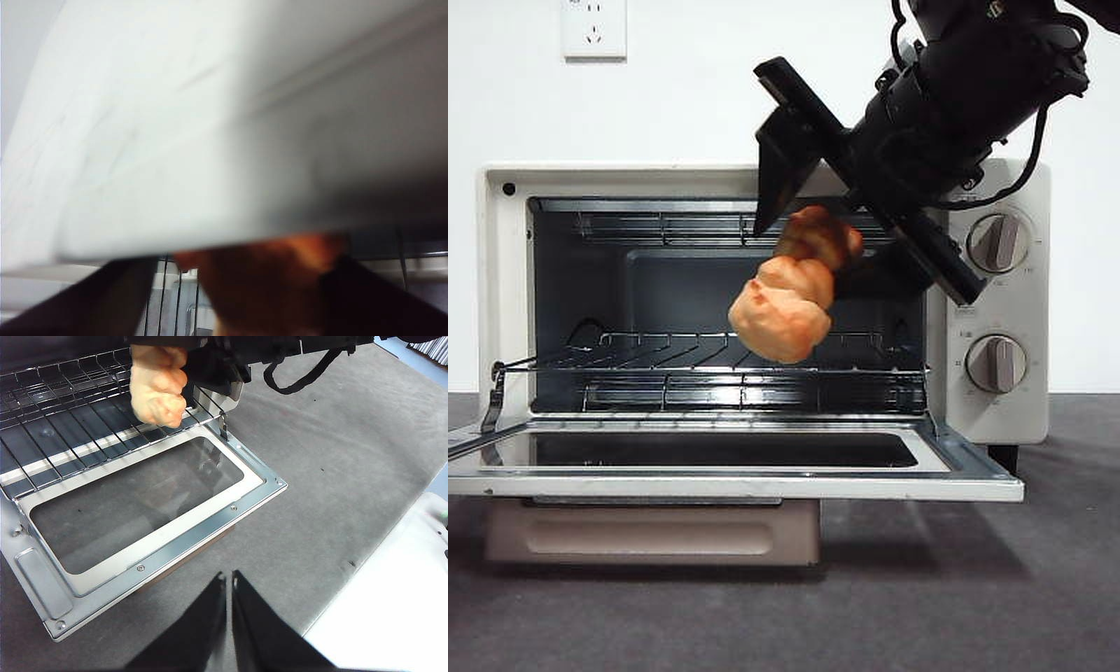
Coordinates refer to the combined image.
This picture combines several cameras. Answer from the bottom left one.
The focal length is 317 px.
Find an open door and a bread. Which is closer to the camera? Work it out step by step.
Open door: at (148, 512), depth ~ 38.1 cm
Bread: at (157, 385), depth ~ 27.9 cm
Compare the depths: 27.9 < 38.1
Closer: bread
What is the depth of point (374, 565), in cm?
40.8
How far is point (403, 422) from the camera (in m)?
0.639
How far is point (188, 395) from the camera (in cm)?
42.8
